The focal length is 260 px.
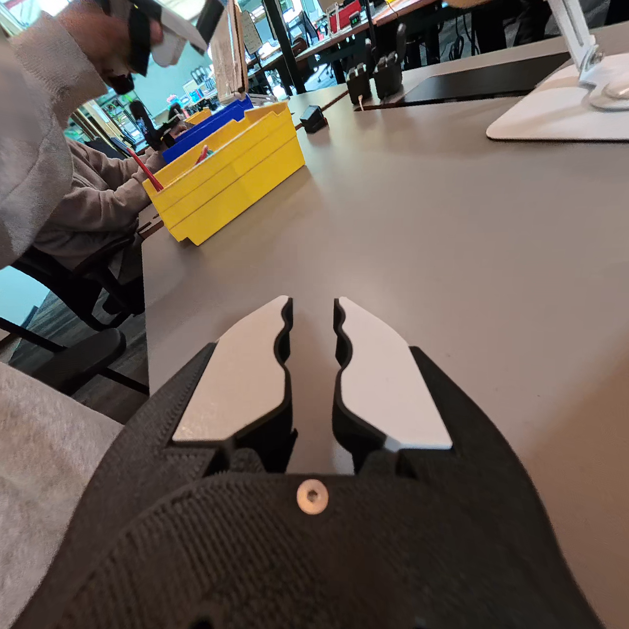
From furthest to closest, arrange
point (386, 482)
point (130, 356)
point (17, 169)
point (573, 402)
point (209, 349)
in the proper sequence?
point (130, 356) > point (17, 169) > point (573, 402) > point (209, 349) > point (386, 482)

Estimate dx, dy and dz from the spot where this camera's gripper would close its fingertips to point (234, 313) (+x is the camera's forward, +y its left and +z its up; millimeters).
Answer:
(160, 92, -6)

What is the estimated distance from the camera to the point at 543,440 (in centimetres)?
13.1

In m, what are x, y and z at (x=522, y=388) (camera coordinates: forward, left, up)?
(0.147, -0.116, -0.041)

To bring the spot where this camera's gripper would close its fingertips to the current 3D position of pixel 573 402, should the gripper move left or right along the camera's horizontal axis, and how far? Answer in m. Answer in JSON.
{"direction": "right", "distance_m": 0.132}

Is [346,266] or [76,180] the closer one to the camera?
[346,266]

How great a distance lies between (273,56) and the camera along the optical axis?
3.516 m

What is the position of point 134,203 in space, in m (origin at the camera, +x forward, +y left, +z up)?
(0.861, 0.587, 0.362)

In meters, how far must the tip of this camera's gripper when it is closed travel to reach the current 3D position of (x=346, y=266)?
0.141

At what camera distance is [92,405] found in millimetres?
1600

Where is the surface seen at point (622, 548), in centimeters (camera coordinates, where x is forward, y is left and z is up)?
(10.2, -11.9, -9.1)

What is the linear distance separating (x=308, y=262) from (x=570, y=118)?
0.999 ft

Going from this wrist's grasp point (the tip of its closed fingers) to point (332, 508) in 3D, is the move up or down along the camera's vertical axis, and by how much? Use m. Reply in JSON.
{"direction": "down", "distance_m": 0.043}

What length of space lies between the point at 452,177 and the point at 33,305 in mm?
4954

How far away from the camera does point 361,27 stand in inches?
72.19

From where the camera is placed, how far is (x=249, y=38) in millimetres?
2960

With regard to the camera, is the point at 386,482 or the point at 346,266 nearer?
the point at 386,482

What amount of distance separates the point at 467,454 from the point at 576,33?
43.1cm

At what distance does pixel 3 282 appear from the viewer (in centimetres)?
322.0

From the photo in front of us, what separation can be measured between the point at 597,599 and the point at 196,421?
159 mm

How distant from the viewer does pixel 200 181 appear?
0.427 m

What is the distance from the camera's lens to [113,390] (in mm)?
1603

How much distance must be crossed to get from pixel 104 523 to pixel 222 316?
275mm

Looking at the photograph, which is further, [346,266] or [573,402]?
[346,266]

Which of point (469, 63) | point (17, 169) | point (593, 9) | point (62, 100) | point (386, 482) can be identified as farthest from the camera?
point (593, 9)

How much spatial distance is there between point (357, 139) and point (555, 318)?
46.5 cm

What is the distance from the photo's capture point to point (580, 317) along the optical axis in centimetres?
15.7
